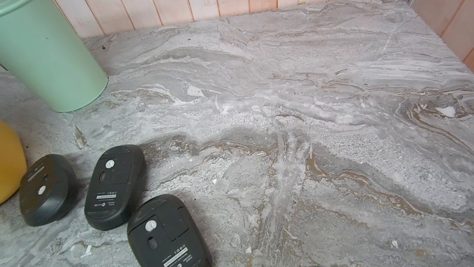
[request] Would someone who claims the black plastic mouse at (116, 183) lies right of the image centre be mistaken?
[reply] Yes
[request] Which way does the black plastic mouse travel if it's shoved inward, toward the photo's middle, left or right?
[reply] Right
